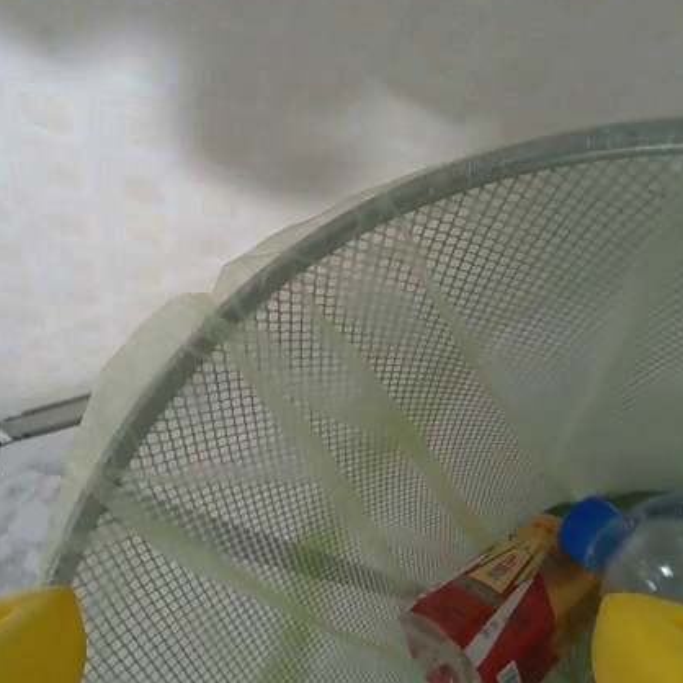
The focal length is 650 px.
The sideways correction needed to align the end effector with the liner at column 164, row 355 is 4.9cm to the left.
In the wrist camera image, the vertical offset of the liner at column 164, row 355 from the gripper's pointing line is 0.3cm up.
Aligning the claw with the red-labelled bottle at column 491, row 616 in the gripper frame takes 6.7cm to the right and 14.3cm down.
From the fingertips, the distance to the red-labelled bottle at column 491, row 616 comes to 21.4cm.
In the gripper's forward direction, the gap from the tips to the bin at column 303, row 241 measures 10.0cm.
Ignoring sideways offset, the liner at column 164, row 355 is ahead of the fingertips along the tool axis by 9.4cm.
